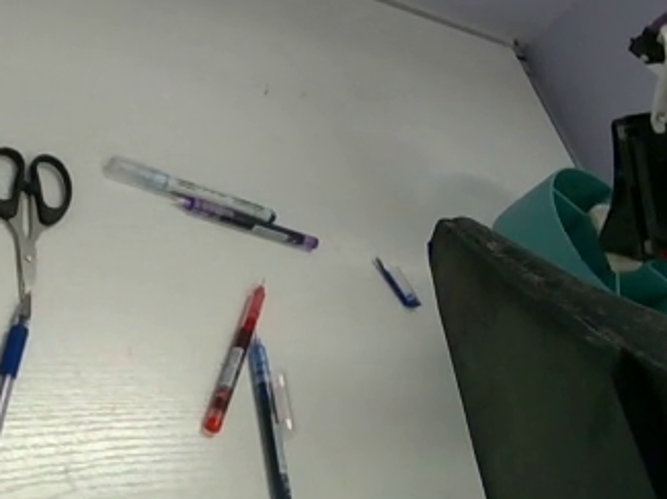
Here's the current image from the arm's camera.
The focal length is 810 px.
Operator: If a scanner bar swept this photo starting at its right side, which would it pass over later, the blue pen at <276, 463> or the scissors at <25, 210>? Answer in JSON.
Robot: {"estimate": "the scissors"}
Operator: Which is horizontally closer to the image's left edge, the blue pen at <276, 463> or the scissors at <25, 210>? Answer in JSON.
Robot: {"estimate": "the scissors"}
